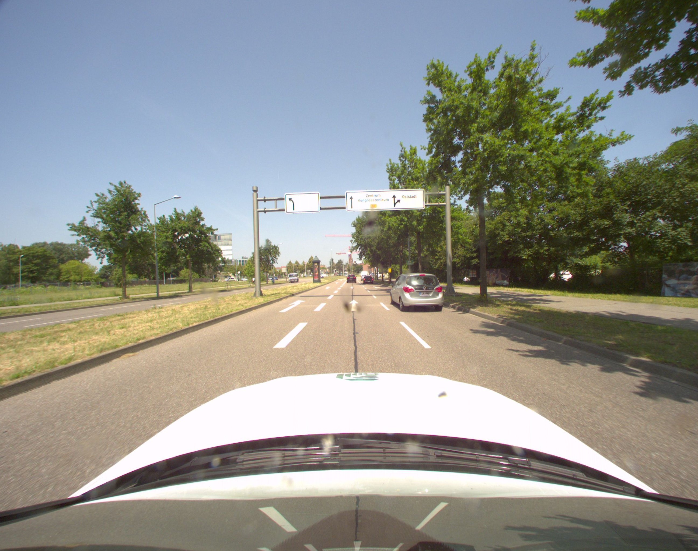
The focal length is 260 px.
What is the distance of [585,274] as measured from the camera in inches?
700

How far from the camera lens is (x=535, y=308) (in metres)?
9.60

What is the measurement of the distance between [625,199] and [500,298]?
8.86 meters

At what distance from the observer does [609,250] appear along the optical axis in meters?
16.6

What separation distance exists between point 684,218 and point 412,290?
1410 centimetres

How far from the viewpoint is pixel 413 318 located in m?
9.29

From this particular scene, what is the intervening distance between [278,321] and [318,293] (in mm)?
13162

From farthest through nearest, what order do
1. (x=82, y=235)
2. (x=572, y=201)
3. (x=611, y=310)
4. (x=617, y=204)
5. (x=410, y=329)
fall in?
1. (x=82, y=235)
2. (x=572, y=201)
3. (x=617, y=204)
4. (x=611, y=310)
5. (x=410, y=329)

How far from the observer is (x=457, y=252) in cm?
2763

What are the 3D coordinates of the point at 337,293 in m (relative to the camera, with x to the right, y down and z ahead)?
(-1.36, 1.63, 22.35)

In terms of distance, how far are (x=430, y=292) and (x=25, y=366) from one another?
32.8ft

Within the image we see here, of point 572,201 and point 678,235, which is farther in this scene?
point 572,201

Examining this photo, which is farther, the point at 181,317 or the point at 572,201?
the point at 572,201

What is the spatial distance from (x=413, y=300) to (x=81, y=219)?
25916mm

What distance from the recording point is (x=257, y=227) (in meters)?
16.7

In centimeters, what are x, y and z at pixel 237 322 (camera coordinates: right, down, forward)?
(-391, 160, 875)

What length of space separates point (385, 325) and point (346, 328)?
1.16 m

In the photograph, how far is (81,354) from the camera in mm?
4583

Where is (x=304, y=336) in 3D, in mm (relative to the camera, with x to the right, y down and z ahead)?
(-1254, 1564, 6611)

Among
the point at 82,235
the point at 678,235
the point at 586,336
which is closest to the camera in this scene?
the point at 586,336

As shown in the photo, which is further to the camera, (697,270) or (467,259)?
(467,259)

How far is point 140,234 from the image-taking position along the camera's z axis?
2309 centimetres

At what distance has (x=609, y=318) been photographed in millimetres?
7247
